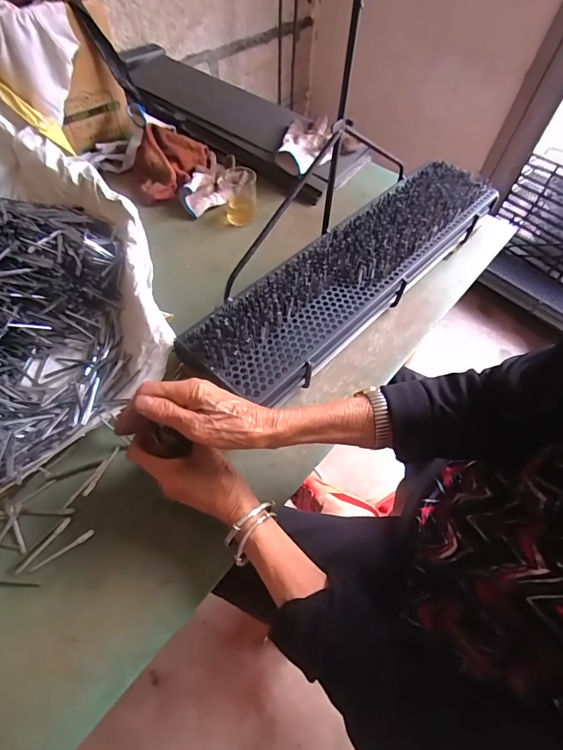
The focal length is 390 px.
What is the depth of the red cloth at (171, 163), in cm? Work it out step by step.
Edge pixels: (154, 124), (154, 202)
Actual span: about 15.1 cm
Span in the image = 202 - 124 = 78 px
Depth = focal length * actual span / span in the image = 390 * 15.1 / 78 = 75.5 cm
